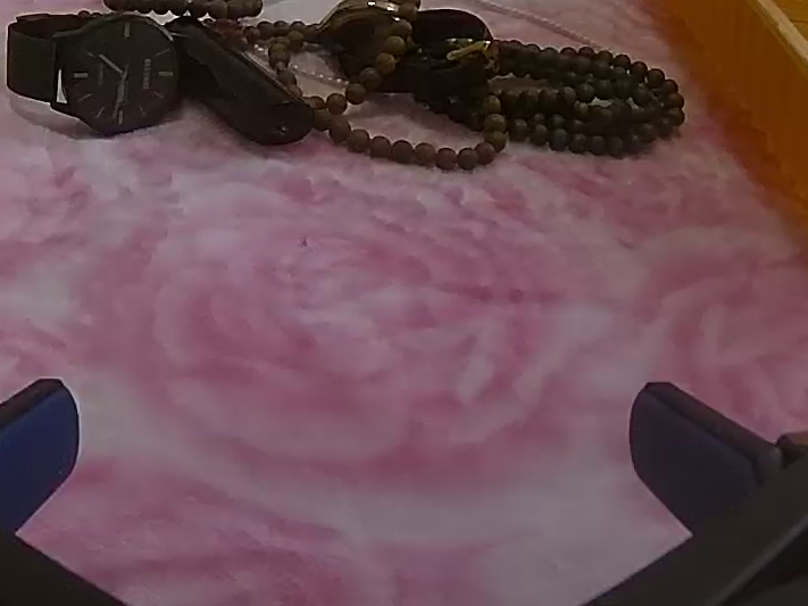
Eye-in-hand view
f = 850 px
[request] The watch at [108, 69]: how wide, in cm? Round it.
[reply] 4
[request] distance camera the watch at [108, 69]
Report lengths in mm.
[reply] 275
